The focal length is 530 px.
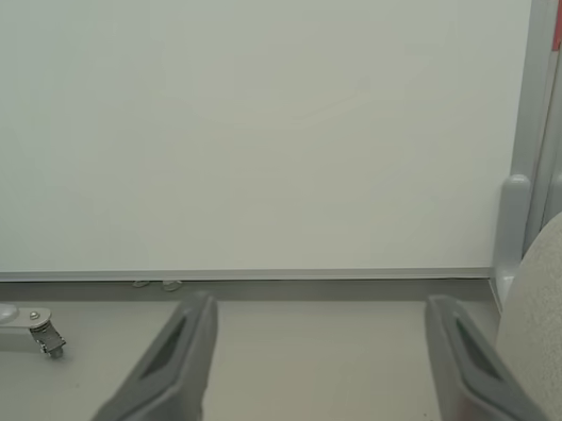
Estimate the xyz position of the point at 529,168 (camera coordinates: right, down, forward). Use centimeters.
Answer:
(35.1, -5.9, 73.2)

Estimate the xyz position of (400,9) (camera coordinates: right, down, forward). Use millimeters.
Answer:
(150, -249, 671)

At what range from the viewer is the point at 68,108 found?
2.604 feet

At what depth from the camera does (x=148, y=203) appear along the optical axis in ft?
2.779

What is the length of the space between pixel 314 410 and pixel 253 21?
0.522 metres

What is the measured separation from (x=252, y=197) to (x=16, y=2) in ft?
1.348

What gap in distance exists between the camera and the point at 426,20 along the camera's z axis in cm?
67.2

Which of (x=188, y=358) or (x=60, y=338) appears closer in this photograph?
(x=188, y=358)

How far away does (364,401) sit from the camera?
691 millimetres

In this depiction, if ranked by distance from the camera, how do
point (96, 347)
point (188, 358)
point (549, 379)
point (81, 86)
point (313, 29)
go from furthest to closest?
point (96, 347)
point (81, 86)
point (313, 29)
point (549, 379)
point (188, 358)

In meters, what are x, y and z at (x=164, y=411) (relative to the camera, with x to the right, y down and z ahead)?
(-0.018, 0.032, 0.081)

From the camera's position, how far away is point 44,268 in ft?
3.080

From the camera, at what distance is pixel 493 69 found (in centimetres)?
68.4

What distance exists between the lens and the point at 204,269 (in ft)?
2.926

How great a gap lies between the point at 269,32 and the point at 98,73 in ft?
0.823

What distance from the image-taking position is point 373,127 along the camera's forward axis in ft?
2.430

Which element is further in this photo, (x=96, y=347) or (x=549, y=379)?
(x=96, y=347)

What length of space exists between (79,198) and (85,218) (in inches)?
1.44

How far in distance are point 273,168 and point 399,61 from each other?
23.1 cm

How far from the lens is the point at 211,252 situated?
34.37 inches

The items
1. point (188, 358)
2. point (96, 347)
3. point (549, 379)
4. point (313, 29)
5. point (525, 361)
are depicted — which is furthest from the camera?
point (96, 347)

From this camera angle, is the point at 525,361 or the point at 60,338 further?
the point at 60,338

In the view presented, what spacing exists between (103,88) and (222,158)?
7.58 inches
